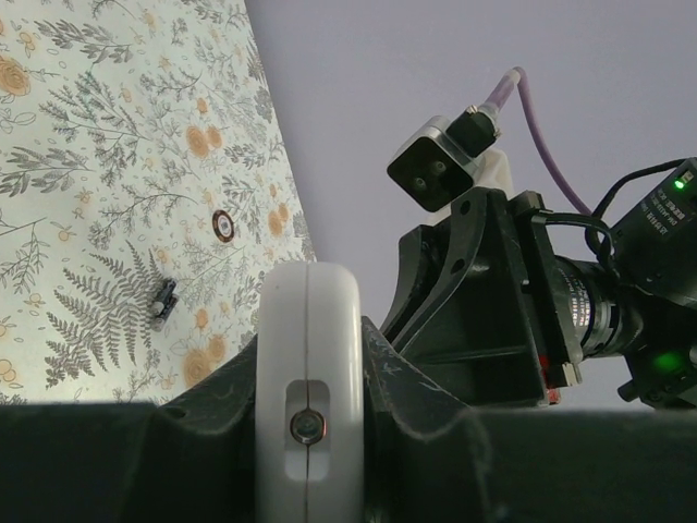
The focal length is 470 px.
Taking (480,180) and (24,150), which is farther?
(24,150)

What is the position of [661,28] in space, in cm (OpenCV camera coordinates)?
(40.2, -29.9, 61.5)

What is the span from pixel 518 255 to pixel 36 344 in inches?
12.63

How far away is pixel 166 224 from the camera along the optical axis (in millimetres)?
469

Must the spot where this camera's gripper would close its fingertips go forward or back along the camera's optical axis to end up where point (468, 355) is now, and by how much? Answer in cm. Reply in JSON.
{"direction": "forward", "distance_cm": 5.0}

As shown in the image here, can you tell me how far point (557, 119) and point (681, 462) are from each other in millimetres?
735

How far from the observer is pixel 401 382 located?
0.295 feet

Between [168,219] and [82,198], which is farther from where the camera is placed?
[168,219]

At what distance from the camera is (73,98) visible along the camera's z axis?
39.0 cm

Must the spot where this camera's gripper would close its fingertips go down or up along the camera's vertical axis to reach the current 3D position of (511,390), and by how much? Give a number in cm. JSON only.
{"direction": "down", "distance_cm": 3.4}

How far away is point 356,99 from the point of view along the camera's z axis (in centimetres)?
75.1

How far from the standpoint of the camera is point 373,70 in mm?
733

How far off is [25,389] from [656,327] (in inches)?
15.76

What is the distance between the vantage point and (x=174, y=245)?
477 millimetres

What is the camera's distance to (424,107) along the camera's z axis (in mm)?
725

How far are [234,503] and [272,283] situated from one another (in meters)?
0.03

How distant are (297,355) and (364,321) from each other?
0.07 m

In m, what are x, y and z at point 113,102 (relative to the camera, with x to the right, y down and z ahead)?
(-0.222, -0.150, 0.432)

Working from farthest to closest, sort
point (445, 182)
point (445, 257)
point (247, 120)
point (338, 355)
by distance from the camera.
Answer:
point (247, 120) > point (445, 182) > point (445, 257) > point (338, 355)

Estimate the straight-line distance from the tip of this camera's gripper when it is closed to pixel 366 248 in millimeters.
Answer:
661

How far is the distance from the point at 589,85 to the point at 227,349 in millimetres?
597

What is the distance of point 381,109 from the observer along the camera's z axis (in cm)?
74.5

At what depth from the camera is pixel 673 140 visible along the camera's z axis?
64.3 centimetres

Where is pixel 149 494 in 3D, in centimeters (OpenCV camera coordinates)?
(-1.8, 2.1, 4.0)

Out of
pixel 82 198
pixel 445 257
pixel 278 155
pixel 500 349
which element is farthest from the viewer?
pixel 278 155

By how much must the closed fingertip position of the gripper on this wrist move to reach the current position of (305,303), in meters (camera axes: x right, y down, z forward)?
(0.001, -0.014, -0.077)
